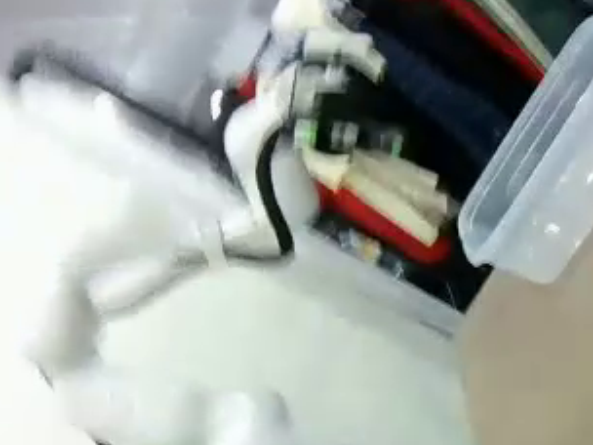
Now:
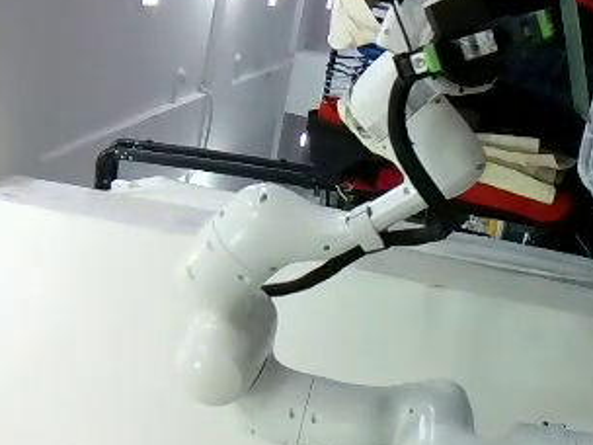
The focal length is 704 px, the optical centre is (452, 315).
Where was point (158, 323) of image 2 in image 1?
[24, 244]
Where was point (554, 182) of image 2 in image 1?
[439, 225]
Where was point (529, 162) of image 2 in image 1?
[421, 198]
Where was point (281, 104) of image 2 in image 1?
[208, 67]
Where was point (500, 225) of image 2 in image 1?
[376, 252]
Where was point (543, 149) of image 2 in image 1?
[439, 187]
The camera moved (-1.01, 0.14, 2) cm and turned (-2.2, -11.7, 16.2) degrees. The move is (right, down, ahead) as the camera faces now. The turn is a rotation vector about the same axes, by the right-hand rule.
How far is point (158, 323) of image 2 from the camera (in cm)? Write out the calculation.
Match in image 1: (24, 244)
Lens distortion: too large to triangulate
Depth by eye ≈ 206.3 cm
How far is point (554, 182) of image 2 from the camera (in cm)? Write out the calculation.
Match in image 1: (439, 225)
Lens distortion: small
With the camera's turn undone = (439, 225) rotated by (2.2, 11.7, -16.2) degrees = (553, 183)
Shift in x = 553 - 554 = -1 px, too small to triangulate
Depth by eye ≈ 207.4 cm
